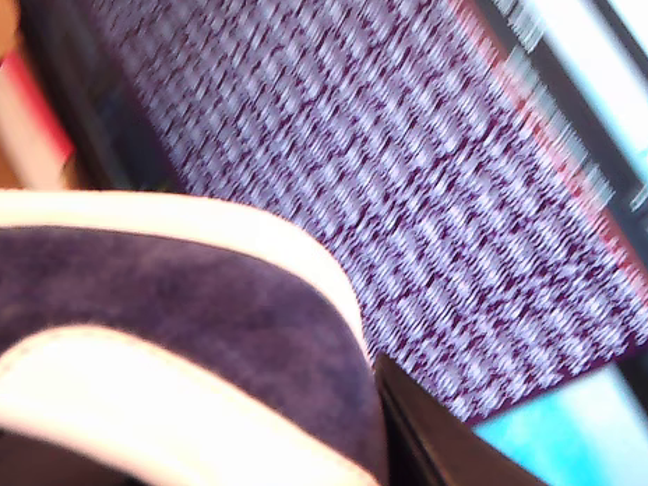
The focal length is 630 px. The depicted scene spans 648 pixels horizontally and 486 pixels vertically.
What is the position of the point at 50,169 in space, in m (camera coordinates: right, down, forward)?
(-0.170, -0.046, 0.396)

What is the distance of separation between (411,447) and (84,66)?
0.368 meters

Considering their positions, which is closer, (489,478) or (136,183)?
(489,478)

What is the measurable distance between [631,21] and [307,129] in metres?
0.153

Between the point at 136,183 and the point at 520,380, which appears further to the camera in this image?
the point at 136,183

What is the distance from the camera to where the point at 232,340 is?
7.7 cm

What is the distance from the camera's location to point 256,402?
74mm

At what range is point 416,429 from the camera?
97mm

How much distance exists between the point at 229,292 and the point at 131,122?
327 mm

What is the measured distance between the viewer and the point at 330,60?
32.0 centimetres

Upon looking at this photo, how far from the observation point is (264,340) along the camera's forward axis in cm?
7.9

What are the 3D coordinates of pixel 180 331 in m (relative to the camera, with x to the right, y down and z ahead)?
(-0.017, 0.011, 0.076)

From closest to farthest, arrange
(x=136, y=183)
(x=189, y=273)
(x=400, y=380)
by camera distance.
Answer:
(x=189, y=273) → (x=400, y=380) → (x=136, y=183)

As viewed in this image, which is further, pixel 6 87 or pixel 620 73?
pixel 6 87

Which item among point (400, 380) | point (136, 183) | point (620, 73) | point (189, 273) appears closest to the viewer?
point (189, 273)

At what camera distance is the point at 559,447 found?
0.285 meters

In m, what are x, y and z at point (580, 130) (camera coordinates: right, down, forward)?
(0.109, -0.048, 0.272)

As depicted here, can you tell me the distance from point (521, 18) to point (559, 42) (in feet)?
0.065

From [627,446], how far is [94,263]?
0.865 ft

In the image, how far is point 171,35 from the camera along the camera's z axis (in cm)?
36.3

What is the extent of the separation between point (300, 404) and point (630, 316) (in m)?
0.233

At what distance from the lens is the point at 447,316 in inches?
11.93

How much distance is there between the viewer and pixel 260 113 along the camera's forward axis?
341 mm
